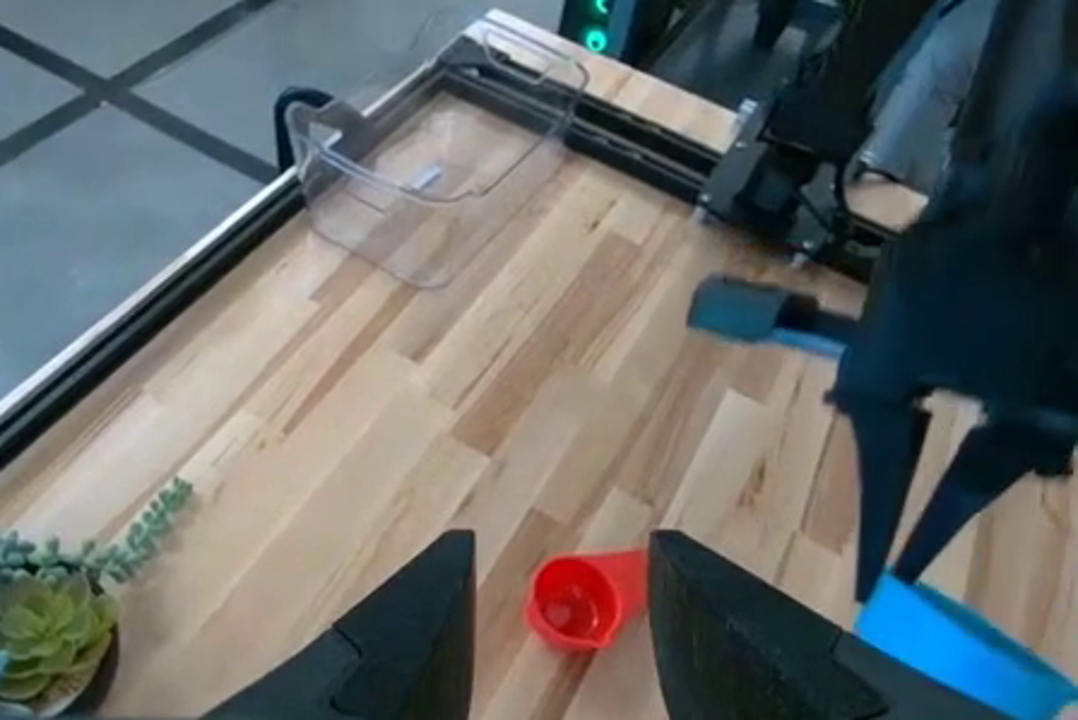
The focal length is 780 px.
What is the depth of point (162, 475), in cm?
54.0
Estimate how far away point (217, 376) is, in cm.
59.1
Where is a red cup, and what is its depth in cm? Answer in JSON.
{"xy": [588, 586], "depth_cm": 51.8}
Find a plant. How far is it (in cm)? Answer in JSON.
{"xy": [54, 622], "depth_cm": 40.2}
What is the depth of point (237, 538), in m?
0.52
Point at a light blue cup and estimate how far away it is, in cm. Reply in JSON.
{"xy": [920, 627], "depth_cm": 24.4}
